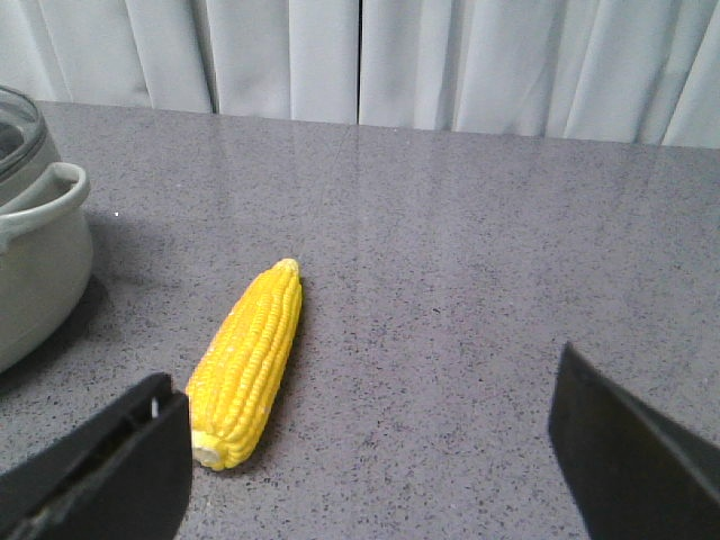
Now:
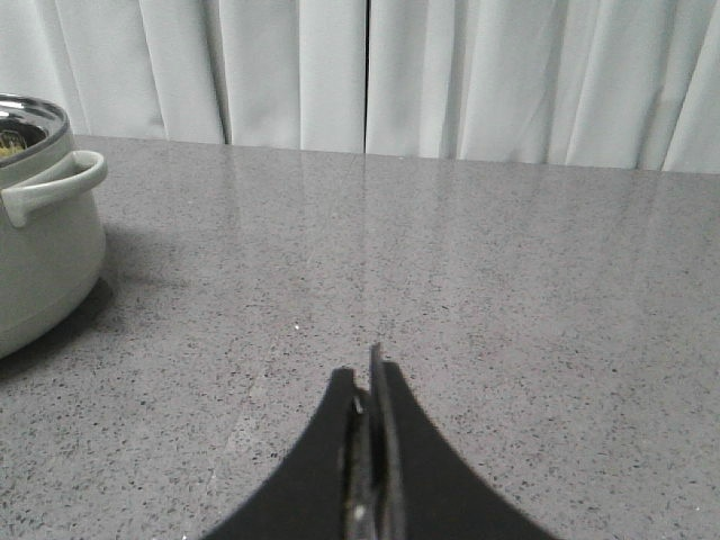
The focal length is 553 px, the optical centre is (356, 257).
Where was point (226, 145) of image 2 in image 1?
[214, 115]
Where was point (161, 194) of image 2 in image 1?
[148, 175]
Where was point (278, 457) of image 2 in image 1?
[271, 482]
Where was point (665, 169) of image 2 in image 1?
[665, 143]
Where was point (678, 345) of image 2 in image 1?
[666, 353]
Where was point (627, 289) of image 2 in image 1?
[618, 288]
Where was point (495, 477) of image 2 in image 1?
[481, 502]
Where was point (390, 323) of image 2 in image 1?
[382, 329]
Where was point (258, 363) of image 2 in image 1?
hidden
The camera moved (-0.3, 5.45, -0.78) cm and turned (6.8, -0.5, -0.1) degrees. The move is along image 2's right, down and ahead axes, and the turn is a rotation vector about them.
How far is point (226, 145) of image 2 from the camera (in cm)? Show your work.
Match in image 1: (214, 115)
Lens distortion: small
With the camera's turn undone = (214, 115) rotated by (-6.8, 0.5, 0.1) degrees = (222, 183)
Shift in y = 183 - 145 = 38 px
Pixels from centre = 183 - 257 = -74 px
Depth = (focal length · move down - pixels from centre · move ahead) / shift = (553 · 5.45 - (-74) · (-0.78)) / 38 = (3013.85 - 57.72) / 38 = 2956.13 / 38 = 77.8 cm
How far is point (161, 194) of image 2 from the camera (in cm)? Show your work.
Match in image 1: (148, 175)
Lens distortion: small
With the camera's turn undone = (148, 175) rotated by (-6.8, 0.5, 0.1) degrees = (156, 241)
Shift in y = 241 - 194 = 47 px
Pixels from centre = 241 - 257 = -16 px
Depth = (focal length · move down - pixels from centre · move ahead) / shift = (553 · 5.45 - (-16) · (-0.78)) / 47 = (3013.85 - 12.48) / 47 = 3001.37 / 47 = 63.9 cm
